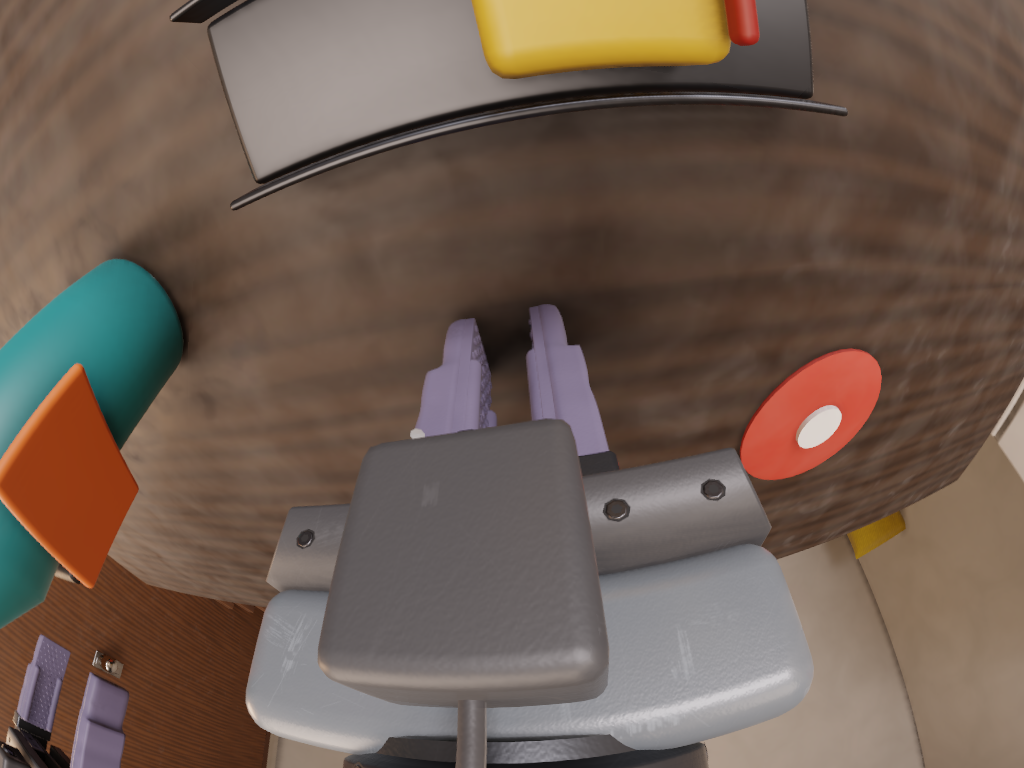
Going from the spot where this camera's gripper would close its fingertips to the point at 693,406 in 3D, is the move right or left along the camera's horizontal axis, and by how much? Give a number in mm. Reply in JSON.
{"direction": "right", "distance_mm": 88}

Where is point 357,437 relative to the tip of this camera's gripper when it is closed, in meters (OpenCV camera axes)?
(-0.074, 0.042, 0.034)

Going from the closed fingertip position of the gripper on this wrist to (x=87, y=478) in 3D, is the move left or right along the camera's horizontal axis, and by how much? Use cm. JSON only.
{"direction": "left", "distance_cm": 13.9}

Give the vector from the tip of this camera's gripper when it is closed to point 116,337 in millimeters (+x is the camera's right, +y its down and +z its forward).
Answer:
(-145, -1, -55)

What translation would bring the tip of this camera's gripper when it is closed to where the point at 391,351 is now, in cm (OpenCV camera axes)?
(-4.7, 0.3, 0.2)

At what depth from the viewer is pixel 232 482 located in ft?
0.72

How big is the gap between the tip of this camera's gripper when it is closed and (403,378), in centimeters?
4.8

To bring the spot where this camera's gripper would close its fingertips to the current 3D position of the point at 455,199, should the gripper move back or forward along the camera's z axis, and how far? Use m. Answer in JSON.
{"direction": "back", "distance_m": 0.035}

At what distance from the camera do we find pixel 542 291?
0.14 meters

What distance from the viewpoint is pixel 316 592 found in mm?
64

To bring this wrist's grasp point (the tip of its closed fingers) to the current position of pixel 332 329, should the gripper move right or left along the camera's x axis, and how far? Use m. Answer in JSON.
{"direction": "left", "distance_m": 0.070}

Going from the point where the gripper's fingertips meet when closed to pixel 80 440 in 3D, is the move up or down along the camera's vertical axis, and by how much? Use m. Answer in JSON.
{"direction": "down", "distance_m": 0.034}

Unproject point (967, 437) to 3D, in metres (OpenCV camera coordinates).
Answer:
(0.476, 0.056, 0.238)

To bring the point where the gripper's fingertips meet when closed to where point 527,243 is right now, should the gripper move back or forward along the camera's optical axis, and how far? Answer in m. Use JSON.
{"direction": "back", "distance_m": 0.024}

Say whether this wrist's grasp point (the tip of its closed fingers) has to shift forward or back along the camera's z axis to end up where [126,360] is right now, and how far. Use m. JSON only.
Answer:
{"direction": "back", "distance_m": 0.051}

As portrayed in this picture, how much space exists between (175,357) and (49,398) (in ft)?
0.27

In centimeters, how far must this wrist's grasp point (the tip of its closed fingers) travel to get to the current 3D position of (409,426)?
6.6

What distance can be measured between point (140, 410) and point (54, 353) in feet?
0.16

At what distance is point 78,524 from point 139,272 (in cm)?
10.3

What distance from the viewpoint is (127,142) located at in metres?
0.09
